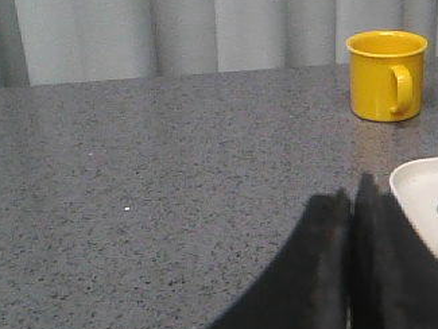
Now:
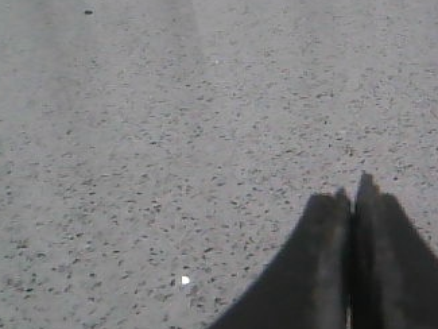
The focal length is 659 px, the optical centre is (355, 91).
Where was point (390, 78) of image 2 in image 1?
[237, 256]
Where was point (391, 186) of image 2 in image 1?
out of view
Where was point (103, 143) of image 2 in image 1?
out of view
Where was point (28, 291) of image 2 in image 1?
out of view
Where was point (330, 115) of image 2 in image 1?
[182, 308]
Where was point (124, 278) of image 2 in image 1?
out of view
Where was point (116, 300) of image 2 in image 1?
out of view
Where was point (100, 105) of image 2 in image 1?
out of view
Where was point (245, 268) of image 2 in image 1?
out of view
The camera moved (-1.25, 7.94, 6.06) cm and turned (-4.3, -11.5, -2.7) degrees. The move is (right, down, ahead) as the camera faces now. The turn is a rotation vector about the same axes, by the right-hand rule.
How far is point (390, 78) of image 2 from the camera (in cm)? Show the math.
Match in image 1: (237, 256)
Lens distortion: small
With the camera's turn undone = (237, 256) rotated by (4.3, 11.5, 2.7) degrees = (365, 199)
Disparity in y = 199 - 78 = 121 px
Pixels from centre = 199 - 91 = 108 px
Depth = (focal length · move down - pixels from centre · move ahead) / disparity = (659 · 7.94 - 108 · 6.06) / 121 = (5232.46 - 654.48) / 121 = 4577.98 / 121 = 37.8 cm
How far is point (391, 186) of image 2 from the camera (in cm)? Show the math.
Match in image 1: out of view, so can't triangulate
Depth ≈ 27.7 cm
